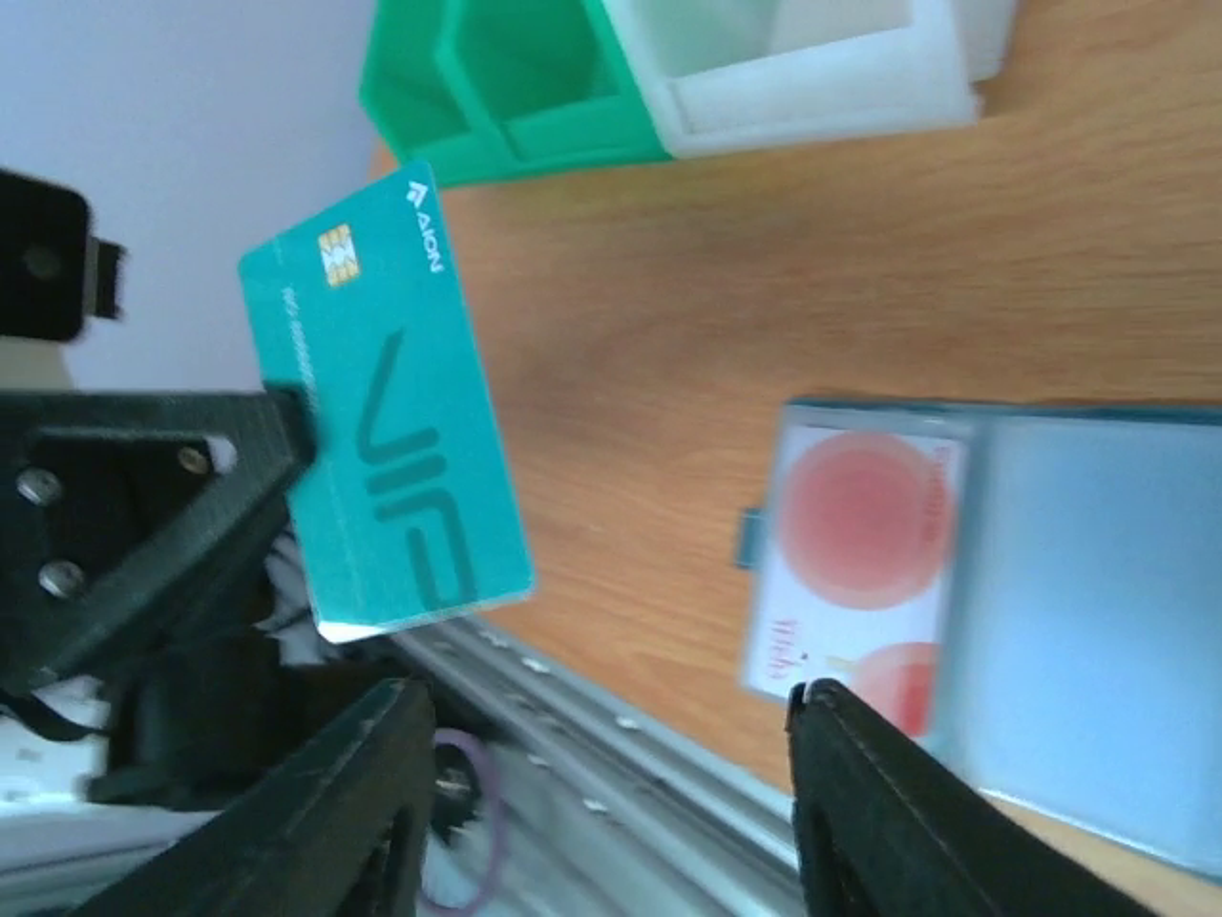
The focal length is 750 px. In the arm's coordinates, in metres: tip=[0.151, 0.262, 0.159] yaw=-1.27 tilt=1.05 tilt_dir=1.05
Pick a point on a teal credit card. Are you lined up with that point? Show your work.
Teal credit card: at (405, 507)
Spot straight below the gripper: (1050, 676)
Gap right in the image ≈ -0.058 m
Gap up in the image ≈ 0.034 m
Image right, in the arm's axes = (cos(yaw), sin(yaw)) = (cos(-1.27), sin(-1.27)) = (0.296, -0.955)
Image up, in the arm's axes = (-sin(yaw), cos(yaw)) = (0.955, 0.296)
Move = gap right × image right + gap up × image up = -0.058 × (0.296, -0.955) + 0.034 × (0.955, 0.296) = (0.015, 0.065) m
Target = tip + move = (0.151, 0.262) + (0.015, 0.065) = (0.166, 0.327) m
Length of the move = √(0.015² + 0.065²) = 0.067 m
Lined up (within 0.02 m)? 0.067 ≥ 0.02, so no
